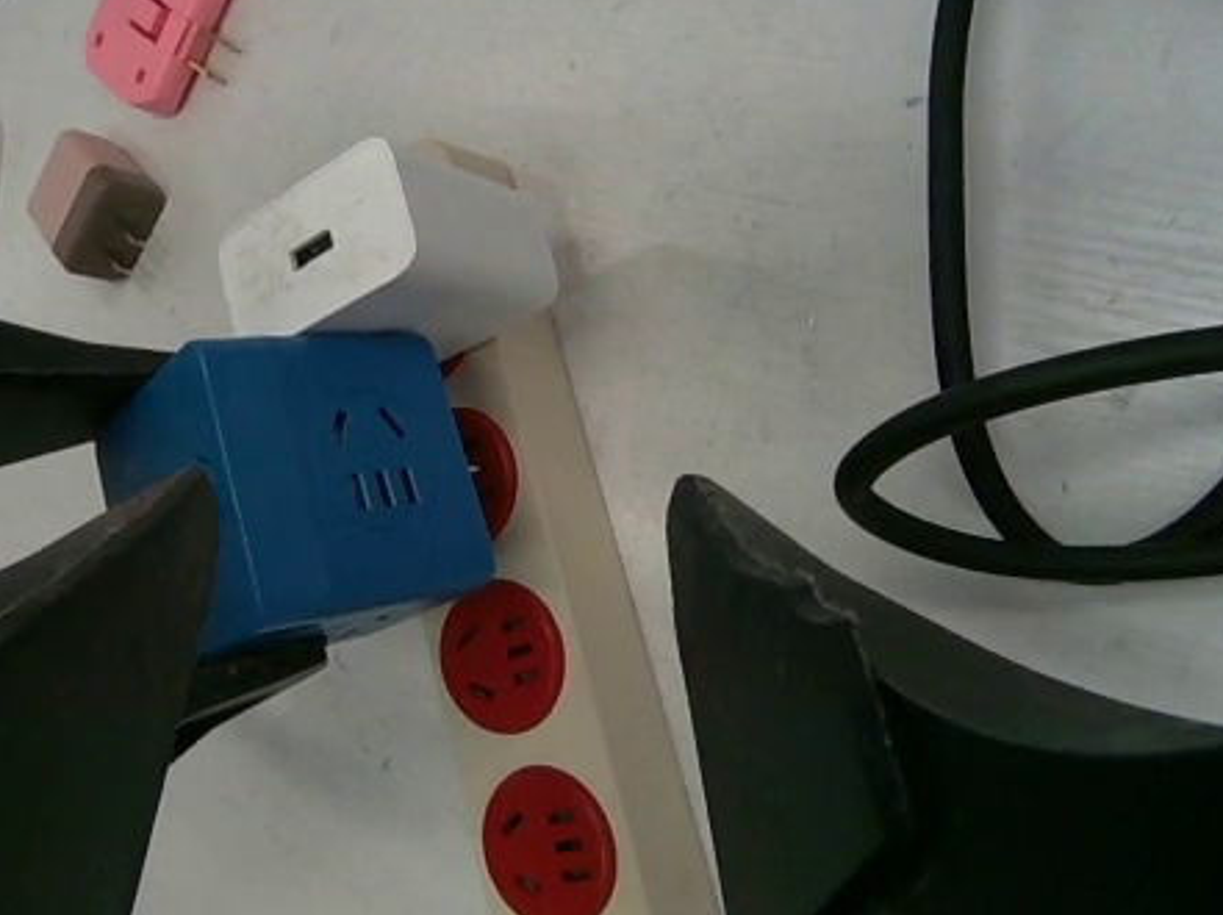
1. After flipping this image so left swaps with right, is the white charger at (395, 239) on the left or right?
Right
2. For a narrow frame that holds only half the photo, left or right, which half should go in so the white charger is excluded?
Right
